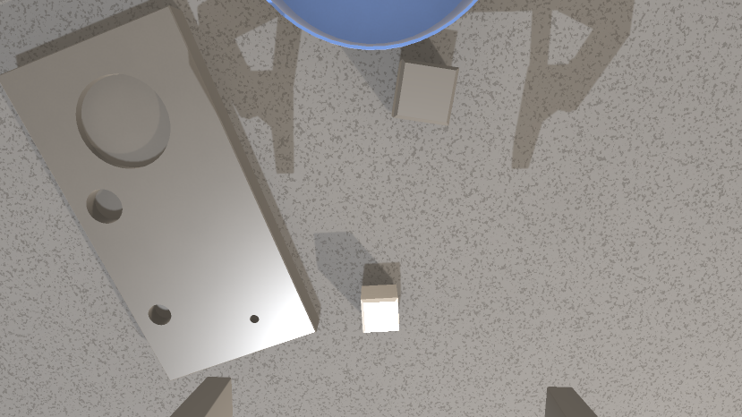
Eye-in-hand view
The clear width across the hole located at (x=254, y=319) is 0.5 centimetres.
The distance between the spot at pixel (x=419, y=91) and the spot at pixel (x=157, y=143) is 12.0 centimetres.
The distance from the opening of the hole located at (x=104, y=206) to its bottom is 0.7 centimetres.
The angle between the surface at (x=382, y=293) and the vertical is 0°.
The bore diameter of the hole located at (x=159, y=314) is 1.1 centimetres.
